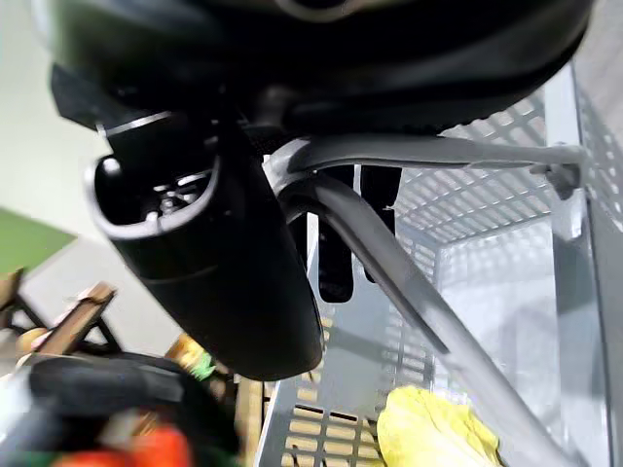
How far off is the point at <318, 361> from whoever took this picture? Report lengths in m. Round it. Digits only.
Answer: 0.09
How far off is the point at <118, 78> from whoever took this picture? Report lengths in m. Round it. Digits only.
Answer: 0.05
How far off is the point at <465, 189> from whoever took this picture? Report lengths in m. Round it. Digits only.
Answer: 0.31
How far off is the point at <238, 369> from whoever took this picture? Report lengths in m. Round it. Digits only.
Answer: 0.08
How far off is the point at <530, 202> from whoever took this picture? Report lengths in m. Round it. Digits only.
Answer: 0.30
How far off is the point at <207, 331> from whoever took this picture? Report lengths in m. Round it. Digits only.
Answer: 0.07
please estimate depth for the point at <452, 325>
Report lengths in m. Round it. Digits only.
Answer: 0.09
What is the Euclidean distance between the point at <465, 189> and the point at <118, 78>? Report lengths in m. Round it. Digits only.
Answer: 0.33
